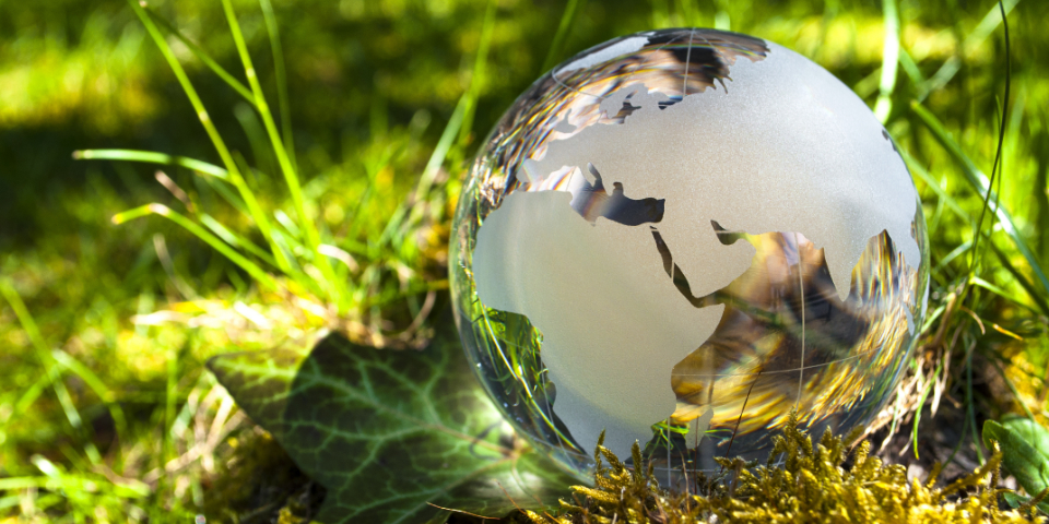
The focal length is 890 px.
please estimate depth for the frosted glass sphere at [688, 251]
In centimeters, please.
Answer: About 14.1 cm.
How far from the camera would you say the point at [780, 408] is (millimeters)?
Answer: 152 mm from the camera.
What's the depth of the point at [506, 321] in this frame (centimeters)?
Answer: Around 15.7 cm.
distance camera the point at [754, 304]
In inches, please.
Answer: Depth: 5.6 in.
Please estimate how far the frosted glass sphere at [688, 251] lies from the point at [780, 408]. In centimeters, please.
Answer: I'd say 3.4 cm.
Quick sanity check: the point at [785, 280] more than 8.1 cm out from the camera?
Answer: Yep
